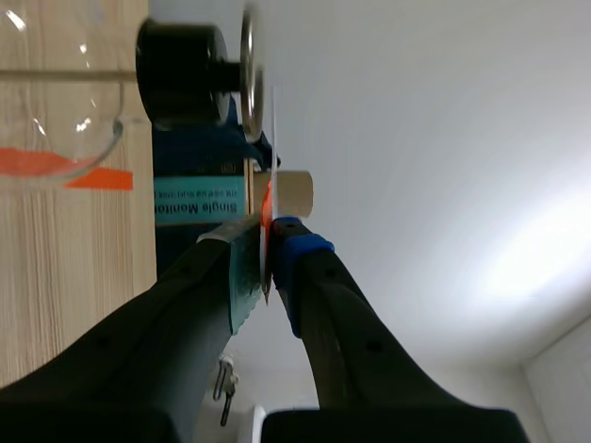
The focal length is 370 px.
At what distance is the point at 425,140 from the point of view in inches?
39.32

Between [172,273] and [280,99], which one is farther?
[280,99]

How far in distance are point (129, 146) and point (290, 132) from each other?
639 millimetres

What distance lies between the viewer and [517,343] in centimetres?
202.0

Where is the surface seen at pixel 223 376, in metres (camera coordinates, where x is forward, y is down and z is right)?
(1.942, 0.815, -0.376)

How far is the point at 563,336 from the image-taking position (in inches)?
76.46

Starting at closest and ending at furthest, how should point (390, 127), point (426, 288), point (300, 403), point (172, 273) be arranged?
point (172, 273), point (390, 127), point (426, 288), point (300, 403)

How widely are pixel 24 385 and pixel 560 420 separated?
2.681m

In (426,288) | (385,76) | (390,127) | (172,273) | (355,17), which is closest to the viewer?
(172,273)

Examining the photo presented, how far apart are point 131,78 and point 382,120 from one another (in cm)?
89.7

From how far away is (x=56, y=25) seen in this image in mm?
262

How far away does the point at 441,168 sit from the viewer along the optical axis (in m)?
1.070

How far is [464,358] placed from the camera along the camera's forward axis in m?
2.195

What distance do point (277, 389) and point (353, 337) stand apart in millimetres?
2523

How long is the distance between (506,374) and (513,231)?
4.918 ft

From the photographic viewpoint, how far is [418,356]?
2173mm

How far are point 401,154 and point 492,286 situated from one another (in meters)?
0.902

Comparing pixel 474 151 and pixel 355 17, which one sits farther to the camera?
pixel 474 151

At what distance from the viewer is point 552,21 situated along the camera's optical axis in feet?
2.507

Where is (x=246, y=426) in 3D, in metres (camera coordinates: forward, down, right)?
(1.965, 1.096, -0.262)

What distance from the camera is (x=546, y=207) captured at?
1.195 metres

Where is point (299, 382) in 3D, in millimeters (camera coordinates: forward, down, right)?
(2369, 1034, 24)

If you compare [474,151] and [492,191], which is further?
[492,191]
